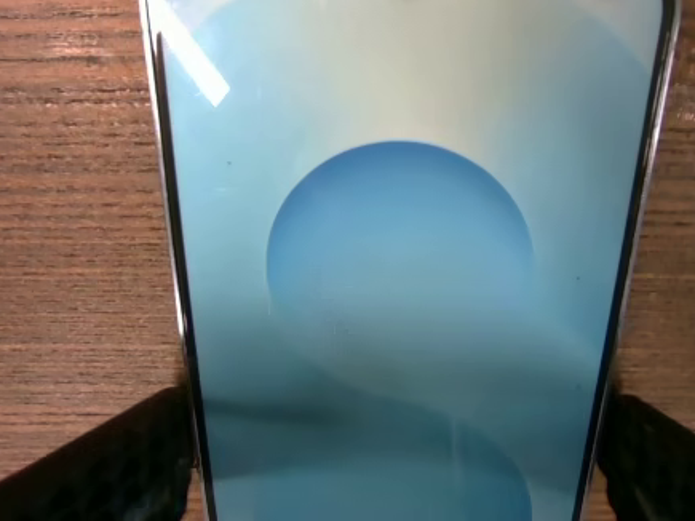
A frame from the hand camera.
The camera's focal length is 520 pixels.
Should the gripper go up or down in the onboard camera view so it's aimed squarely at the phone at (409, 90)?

up

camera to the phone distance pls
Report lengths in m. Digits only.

0.072

